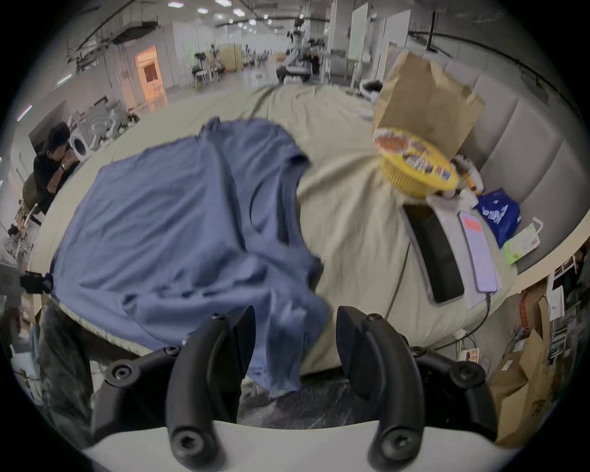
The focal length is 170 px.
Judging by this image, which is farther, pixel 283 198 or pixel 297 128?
pixel 297 128

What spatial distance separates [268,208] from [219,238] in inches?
2.95

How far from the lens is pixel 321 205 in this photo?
23.9 centimetres

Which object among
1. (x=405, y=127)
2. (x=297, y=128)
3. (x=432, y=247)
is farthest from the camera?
(x=297, y=128)

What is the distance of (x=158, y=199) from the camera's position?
0.789ft

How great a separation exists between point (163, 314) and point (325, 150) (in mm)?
372

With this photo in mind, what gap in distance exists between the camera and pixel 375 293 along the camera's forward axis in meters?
0.174

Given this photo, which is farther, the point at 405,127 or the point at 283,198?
the point at 405,127

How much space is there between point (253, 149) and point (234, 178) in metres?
0.092

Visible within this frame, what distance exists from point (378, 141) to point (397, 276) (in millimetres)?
229

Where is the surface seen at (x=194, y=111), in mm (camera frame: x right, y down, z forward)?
(-392, -490, 495)

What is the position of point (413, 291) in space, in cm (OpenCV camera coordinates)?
(14.3, 6.6, 17.4)

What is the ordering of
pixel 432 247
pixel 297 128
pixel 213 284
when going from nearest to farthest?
pixel 213 284 < pixel 432 247 < pixel 297 128

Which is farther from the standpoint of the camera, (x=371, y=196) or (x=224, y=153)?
(x=224, y=153)

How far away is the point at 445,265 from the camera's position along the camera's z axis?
187 millimetres

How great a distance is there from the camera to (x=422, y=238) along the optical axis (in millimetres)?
210

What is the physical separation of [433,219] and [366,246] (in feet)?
0.484

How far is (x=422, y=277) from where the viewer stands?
183 millimetres

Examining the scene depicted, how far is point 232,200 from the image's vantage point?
239mm

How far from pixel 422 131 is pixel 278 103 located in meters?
0.457

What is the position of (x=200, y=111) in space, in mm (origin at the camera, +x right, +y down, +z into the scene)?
(-356, -472, 486)

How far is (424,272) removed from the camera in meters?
0.184

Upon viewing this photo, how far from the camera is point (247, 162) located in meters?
0.290
